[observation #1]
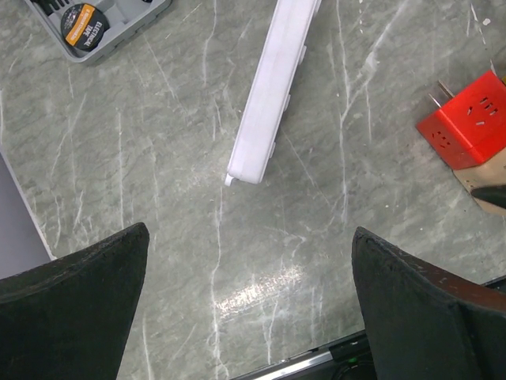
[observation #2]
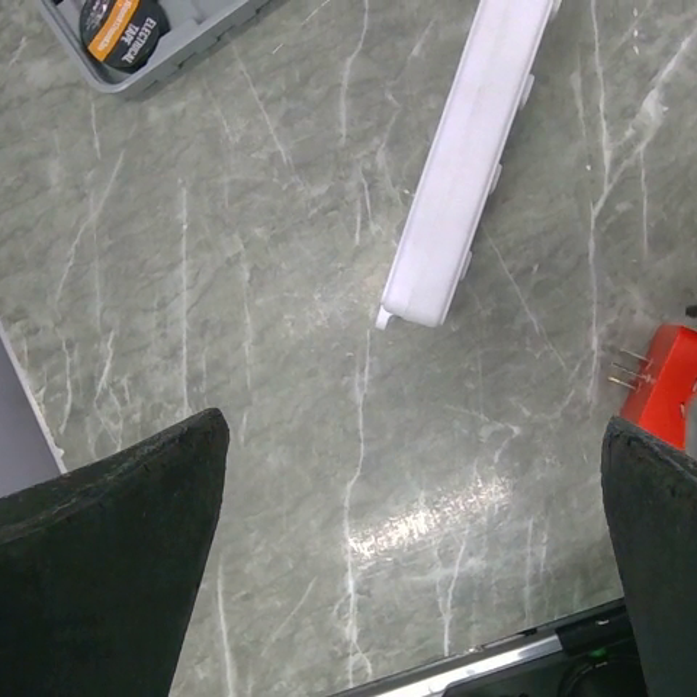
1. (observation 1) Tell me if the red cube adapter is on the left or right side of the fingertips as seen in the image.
right
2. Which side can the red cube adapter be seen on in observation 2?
right
